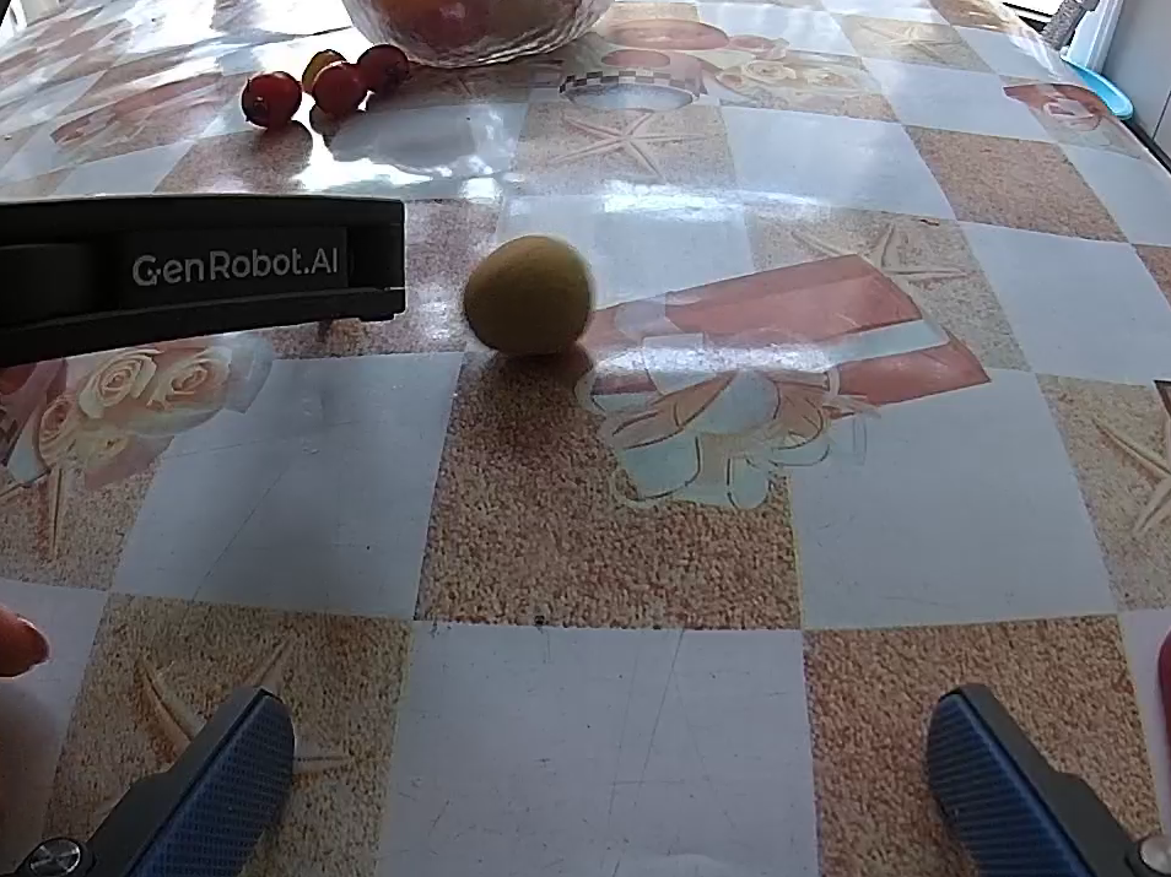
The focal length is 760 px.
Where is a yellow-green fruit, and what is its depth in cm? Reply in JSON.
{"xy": [527, 299], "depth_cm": 14.7}
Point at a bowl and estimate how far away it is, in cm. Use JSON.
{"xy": [452, 12], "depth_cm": 23.2}
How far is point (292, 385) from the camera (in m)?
0.159
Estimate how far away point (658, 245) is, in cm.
18.6
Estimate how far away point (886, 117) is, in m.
0.236
